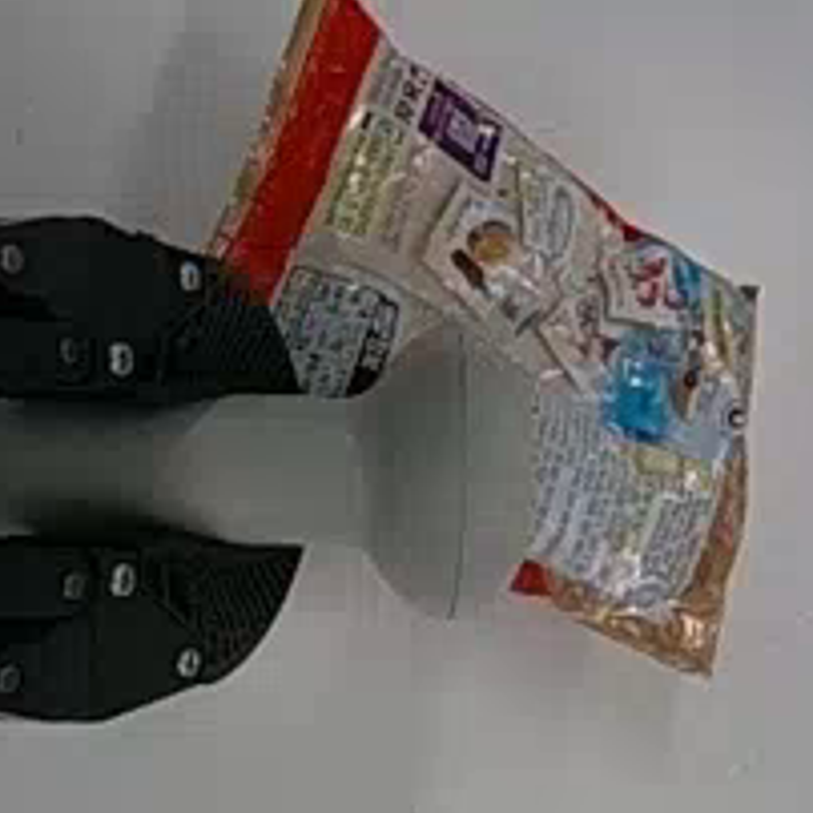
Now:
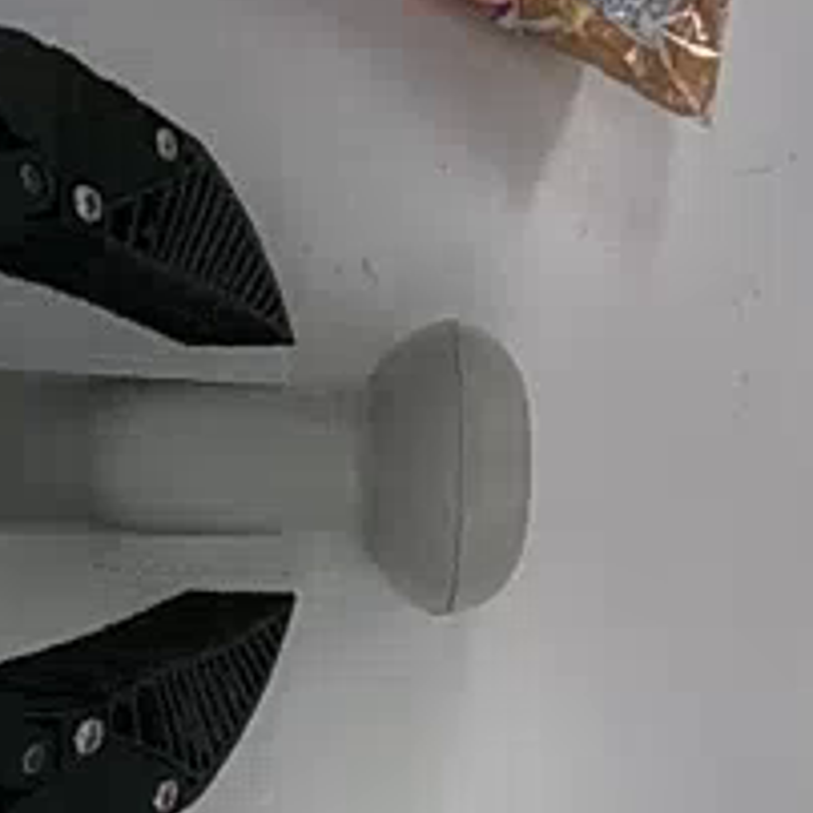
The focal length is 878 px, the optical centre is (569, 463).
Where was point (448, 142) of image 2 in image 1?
[492, 689]
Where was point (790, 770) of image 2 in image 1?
out of view
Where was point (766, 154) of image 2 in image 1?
[777, 625]
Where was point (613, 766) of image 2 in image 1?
out of view
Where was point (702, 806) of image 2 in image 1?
out of view
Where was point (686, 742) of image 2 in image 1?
out of view
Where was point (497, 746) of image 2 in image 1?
out of view
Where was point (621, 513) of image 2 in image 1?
out of view
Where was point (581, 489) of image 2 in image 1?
out of view
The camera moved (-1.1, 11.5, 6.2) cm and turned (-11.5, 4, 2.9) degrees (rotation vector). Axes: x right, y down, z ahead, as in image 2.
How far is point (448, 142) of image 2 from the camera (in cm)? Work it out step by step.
In image 1: (492, 689)
Lens distortion: small
With the camera's turn undone = (492, 689) rotated by (11.5, -4, -2.9) degrees = (440, 514)
Disparity in y = 514 - 142 = 372 px
Pixels from centre = 514 - 463 = 51 px
Depth = (focal length * move down - pixels from centre * move ahead) / disparity = (878 * 11.5 - 51 * 6.2) / 372 = (10097 - 316.2) / 372 = 9780.8 / 372 = 26.3 cm
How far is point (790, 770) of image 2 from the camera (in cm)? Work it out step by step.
In image 1: out of view, so can't triangulate
Estimated depth ~ 35.7 cm
